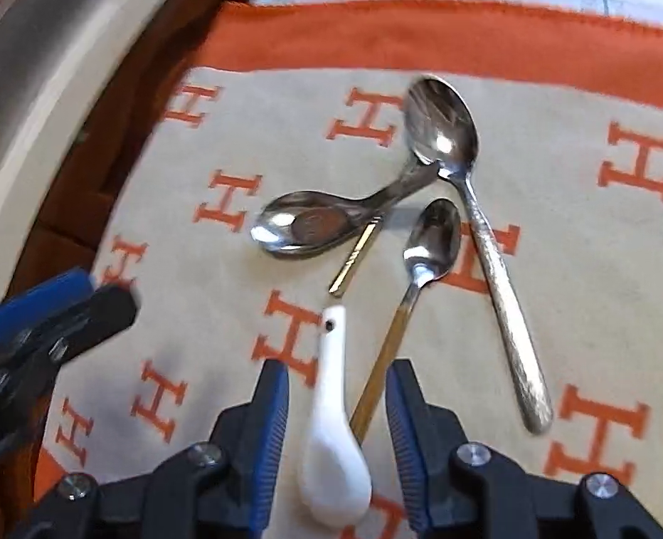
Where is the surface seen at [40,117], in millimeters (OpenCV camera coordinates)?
(-258, -133, 304)

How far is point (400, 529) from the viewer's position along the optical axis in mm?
184

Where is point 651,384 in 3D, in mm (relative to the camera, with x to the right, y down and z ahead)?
(149, 55, 157)

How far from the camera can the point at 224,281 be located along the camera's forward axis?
27.3cm

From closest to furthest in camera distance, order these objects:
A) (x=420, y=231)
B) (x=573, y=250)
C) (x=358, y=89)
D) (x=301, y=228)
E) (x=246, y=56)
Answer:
(x=573, y=250) < (x=420, y=231) < (x=301, y=228) < (x=358, y=89) < (x=246, y=56)

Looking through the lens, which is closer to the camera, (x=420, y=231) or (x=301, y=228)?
(x=420, y=231)

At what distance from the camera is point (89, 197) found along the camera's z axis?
1.238 feet

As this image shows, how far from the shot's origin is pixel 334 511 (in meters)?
0.193

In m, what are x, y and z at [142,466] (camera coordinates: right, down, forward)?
(-0.129, 0.135, 0.256)

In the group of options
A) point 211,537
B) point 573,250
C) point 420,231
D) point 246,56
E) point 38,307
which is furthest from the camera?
point 246,56

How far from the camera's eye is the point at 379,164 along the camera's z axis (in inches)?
9.96

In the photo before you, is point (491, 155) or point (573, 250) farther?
point (491, 155)

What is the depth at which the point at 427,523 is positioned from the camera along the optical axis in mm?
65

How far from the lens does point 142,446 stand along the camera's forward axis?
26.0 cm

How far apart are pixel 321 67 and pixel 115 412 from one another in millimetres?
298

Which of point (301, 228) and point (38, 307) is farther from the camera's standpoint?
point (301, 228)

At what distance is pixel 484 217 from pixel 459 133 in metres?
0.049

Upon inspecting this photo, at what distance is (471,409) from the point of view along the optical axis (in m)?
0.191

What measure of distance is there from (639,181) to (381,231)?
148 millimetres

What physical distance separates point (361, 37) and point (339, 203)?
0.483 ft

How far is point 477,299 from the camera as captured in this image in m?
0.206

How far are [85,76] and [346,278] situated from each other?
0.976 ft

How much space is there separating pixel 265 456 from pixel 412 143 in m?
0.193
